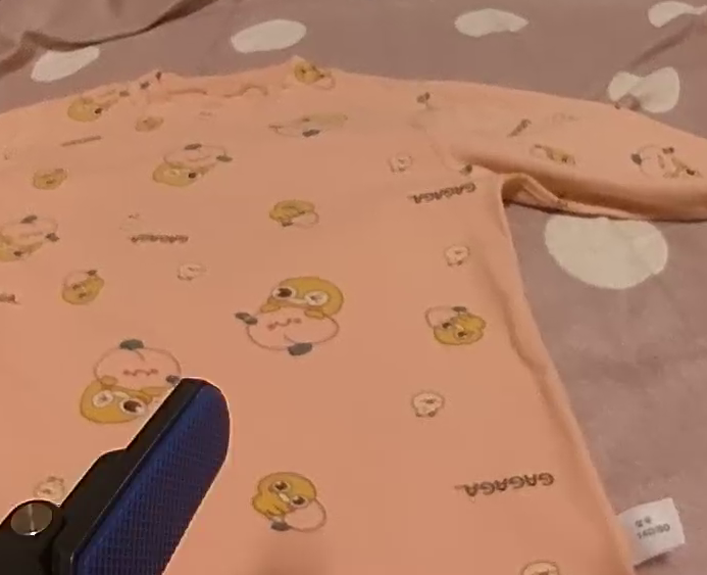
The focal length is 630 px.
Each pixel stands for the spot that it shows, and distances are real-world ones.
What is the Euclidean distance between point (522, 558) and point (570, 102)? about 30 cm
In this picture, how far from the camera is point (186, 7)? about 54 cm
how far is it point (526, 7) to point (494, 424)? about 43 cm
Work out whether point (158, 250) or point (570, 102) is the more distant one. point (570, 102)
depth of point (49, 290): about 28 cm
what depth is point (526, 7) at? about 51 cm
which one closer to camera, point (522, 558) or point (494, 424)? point (522, 558)
